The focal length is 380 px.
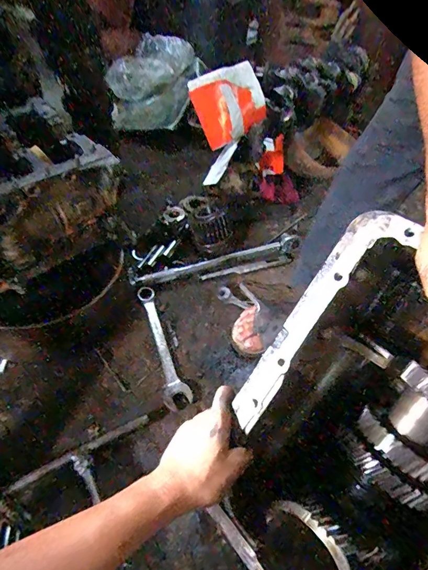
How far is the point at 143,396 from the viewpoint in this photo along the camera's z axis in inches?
28.62

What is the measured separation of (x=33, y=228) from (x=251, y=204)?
2.127 ft

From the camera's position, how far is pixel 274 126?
1.135 metres

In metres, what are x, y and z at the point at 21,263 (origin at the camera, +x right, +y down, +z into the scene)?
(-0.342, -0.038, 0.673)

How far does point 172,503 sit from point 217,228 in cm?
74.0

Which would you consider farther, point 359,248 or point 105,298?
point 105,298

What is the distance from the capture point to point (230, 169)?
1085 mm

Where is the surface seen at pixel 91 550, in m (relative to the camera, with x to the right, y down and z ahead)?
(-0.099, 0.216, 0.307)

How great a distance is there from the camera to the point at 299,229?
1.146 meters

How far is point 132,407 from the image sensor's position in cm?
71.2

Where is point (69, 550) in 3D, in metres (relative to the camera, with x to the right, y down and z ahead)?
(-0.115, 0.213, 0.302)

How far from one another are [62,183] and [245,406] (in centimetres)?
47.1

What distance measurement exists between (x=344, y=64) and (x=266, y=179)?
20.02 inches

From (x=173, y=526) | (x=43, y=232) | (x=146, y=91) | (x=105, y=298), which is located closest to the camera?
(x=173, y=526)

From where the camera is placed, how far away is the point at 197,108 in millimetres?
941

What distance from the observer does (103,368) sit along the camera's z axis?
30.17 inches

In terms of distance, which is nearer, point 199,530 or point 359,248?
point 359,248

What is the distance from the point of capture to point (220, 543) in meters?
0.566

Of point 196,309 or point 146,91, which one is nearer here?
point 196,309

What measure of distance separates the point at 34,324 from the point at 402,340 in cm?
66.9

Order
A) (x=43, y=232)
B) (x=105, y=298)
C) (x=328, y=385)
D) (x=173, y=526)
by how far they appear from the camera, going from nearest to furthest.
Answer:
(x=328, y=385) → (x=173, y=526) → (x=43, y=232) → (x=105, y=298)

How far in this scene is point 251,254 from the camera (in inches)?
38.78

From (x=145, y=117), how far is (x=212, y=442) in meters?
1.303
